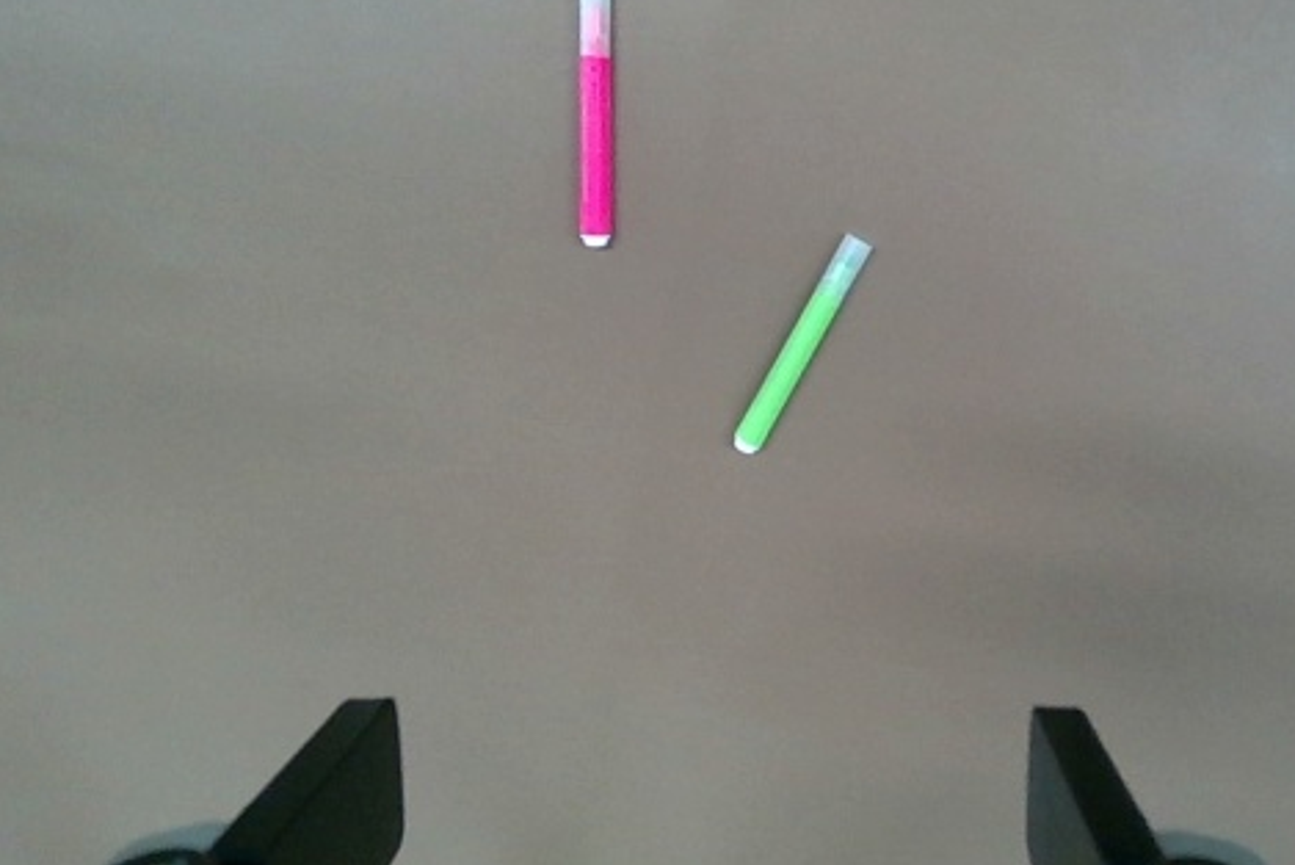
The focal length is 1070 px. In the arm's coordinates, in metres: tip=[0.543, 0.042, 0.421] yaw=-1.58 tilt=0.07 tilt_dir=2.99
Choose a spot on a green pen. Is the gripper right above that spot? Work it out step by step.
Green pen: at (802, 346)
Where the gripper would land: (776, 312)
Gap right in the image ≈ 0.013 m
Gap up in the image ≈ -0.018 m
Image right, in the arm's axes = (cos(yaw), sin(yaw)) = (cos(-1.58), sin(-1.58)) = (-0.009, -1.000)
Image up, in the arm's axes = (-sin(yaw), cos(yaw)) = (1.000, -0.009)
Move = gap right × image right + gap up × image up = 0.013 × (-0.009, -1.000) + (-0.018) × (1.000, -0.009) = (-0.018, -0.013) m
Target = tip + move = (0.543, 0.042) + (-0.018, -0.013) = (0.525, 0.029) m
Length of the move = √((-0.018)² + (-0.013)²) = 0.022 m
Lined up (within 0.02 m)? 0.022 ≥ 0.02, so no
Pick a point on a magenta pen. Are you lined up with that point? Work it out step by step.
Magenta pen: at (597, 120)
Where the gripper would land: (776, 312)
Gap right in the image ≈ -0.092 m
Gap up in the image ≈ 0.103 m
Image right, in the arm's axes = (cos(yaw), sin(yaw)) = (cos(-1.58), sin(-1.58)) = (-0.009, -1.000)
Image up, in the arm's axes = (-sin(yaw), cos(yaw)) = (1.000, -0.009)
Move = gap right × image right + gap up × image up = -0.092 × (-0.009, -1.000) + 0.103 × (1.000, -0.009) = (0.104, 0.091) m
Target = tip + move = (0.543, 0.042) + (0.104, 0.091) = (0.647, 0.133) m
Length of the move = √(0.104² + 0.091²) = 0.138 m
Lined up (within 0.02 m)? 0.138 ≥ 0.02, so no
